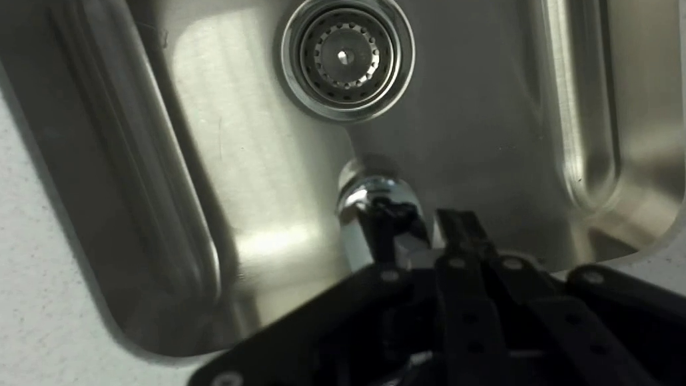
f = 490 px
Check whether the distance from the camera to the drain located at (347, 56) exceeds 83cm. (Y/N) N
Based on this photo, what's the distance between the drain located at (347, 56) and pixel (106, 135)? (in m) Around 0.208m
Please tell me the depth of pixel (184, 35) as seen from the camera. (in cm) Around 41.0cm
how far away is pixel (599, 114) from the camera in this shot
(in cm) Around 40.2cm
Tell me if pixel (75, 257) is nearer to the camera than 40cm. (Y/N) Y
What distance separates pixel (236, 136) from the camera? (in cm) Around 44.2cm
